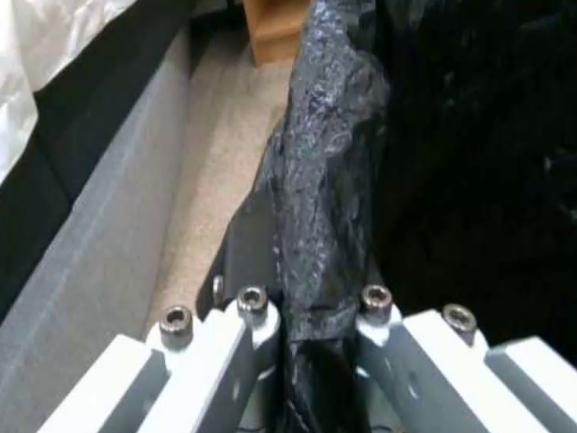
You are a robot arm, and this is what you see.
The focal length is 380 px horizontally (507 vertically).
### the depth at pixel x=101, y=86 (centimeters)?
54.7 cm

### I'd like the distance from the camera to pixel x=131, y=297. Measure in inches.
21.8 in

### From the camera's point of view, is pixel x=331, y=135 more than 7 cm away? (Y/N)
Y

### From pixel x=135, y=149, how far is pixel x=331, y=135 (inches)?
22.4 in

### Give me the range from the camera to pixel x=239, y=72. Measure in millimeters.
1101 mm

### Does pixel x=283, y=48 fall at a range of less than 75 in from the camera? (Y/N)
Y

